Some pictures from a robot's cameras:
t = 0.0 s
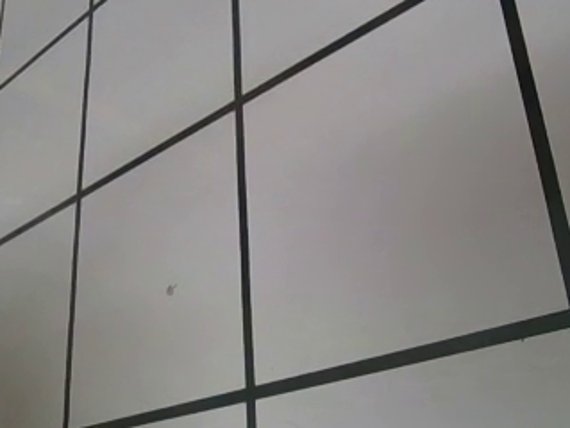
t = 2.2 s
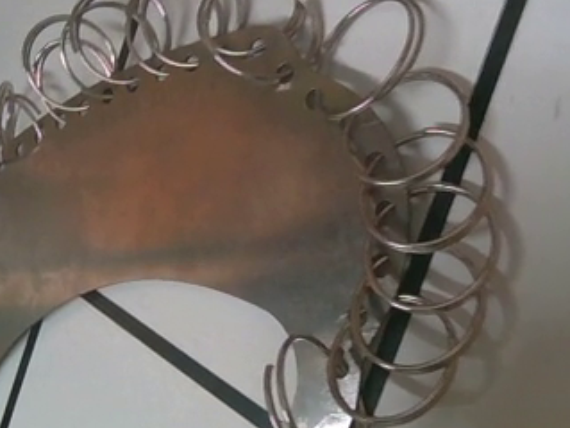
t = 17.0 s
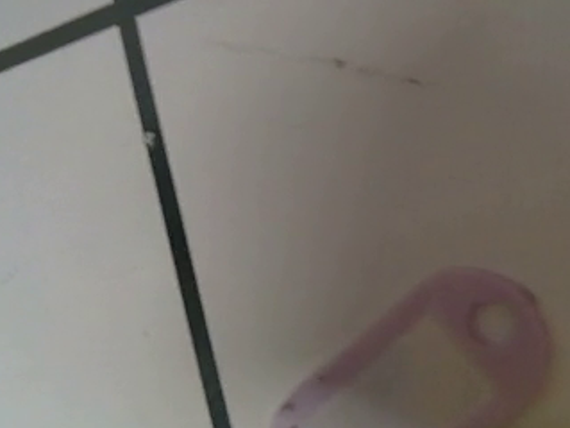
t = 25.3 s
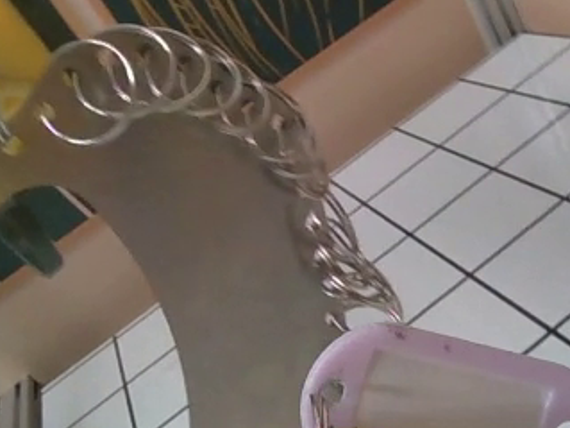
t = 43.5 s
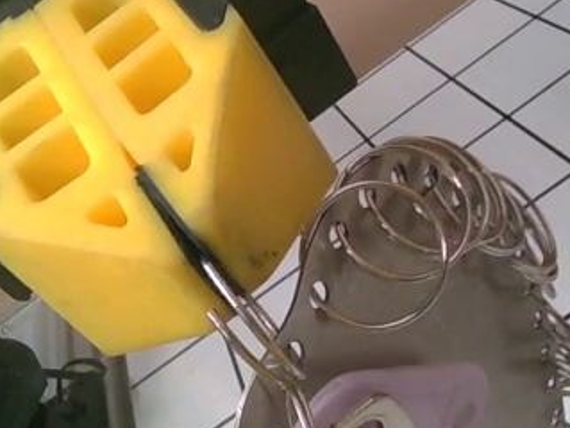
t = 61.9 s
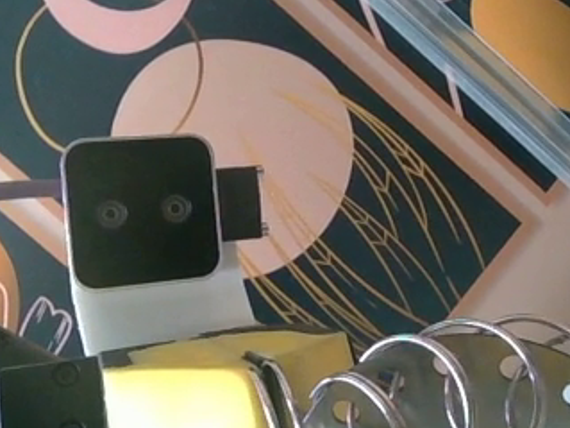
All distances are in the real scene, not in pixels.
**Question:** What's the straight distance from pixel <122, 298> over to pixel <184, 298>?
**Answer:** Around 0.7 inches, point to point.

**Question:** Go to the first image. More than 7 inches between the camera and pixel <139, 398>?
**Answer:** yes

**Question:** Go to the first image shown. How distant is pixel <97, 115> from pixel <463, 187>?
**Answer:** That's roughly 7.6 inches.

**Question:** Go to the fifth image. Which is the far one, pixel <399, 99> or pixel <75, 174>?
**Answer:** I'd go with pixel <399, 99>.

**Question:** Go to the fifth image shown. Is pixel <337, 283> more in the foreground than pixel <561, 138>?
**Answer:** yes

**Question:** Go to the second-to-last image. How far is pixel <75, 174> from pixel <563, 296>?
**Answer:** Estimated: 15.7 inches.

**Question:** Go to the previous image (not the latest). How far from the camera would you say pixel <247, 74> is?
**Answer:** I'd estimate 4.0 inches.

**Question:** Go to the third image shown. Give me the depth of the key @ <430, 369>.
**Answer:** Somewhere near 4.0 inches.

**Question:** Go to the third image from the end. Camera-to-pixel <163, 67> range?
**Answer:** Close to 6.1 inches.

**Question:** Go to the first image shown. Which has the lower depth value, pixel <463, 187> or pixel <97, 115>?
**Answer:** Pixel <463, 187>, it seems.

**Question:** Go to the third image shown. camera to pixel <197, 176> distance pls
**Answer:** Close to 4.6 inches.

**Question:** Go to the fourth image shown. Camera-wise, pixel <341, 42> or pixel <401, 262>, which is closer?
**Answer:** Should be pixel <401, 262>.

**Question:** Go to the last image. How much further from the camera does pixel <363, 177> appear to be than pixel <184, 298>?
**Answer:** Something like 21.8 inches.

